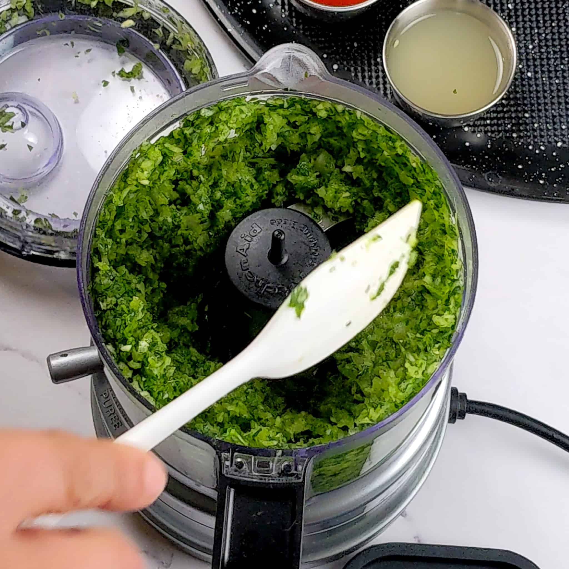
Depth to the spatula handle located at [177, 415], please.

336 millimeters

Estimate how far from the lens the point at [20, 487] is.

273 millimeters

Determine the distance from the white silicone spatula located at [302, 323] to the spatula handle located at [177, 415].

48 millimeters

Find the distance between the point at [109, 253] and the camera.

395 millimeters

